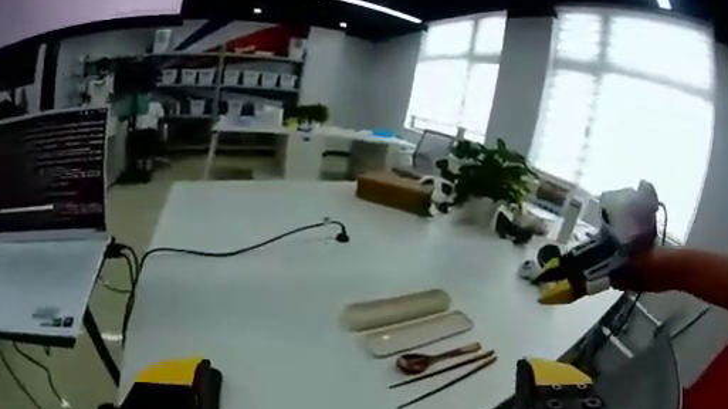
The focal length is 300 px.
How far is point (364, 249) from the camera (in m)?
0.84
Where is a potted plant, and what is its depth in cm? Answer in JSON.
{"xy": [488, 176], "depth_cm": 116.1}
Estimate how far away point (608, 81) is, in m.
1.91
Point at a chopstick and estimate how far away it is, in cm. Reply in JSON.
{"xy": [491, 361], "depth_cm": 49.8}
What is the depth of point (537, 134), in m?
2.70
